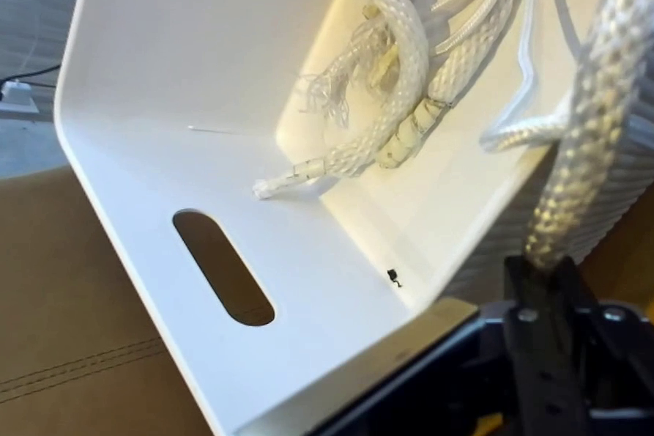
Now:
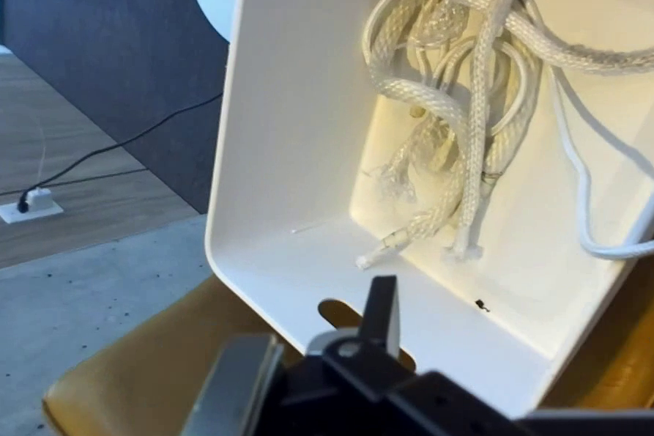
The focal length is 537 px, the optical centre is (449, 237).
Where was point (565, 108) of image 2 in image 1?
[546, 28]
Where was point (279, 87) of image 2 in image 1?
out of view
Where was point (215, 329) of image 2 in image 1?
[48, 217]
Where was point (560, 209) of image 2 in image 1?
[513, 164]
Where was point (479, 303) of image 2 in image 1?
[391, 274]
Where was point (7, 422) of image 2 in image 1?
out of view
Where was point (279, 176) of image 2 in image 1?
[175, 44]
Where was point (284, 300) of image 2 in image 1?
[124, 190]
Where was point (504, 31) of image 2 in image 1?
out of view
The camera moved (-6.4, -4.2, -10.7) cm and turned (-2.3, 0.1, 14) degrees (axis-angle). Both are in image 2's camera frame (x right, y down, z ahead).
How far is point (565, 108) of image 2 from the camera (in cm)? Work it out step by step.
Match in image 1: (546, 28)
Lens distortion: small
Corrected for the turn = (546, 28) rotated by (2.3, -0.1, -14) degrees = (490, -15)
Shift in y = -15 - 108 = -123 px
Pixels from centre = -15 - 237 = -252 px
Depth = (focal length * move down - pixels from centre * move ahead) / shift = (537 * (-4.2) - (-252) * (-10.7)) / (-123) = (-2255.4 - 2696.4) / (-123) = -4951.8 / (-123) = 40.3 cm
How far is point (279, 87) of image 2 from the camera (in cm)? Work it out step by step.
Match in image 1: out of view, so can't triangulate
Depth by eye ~ 40.8 cm
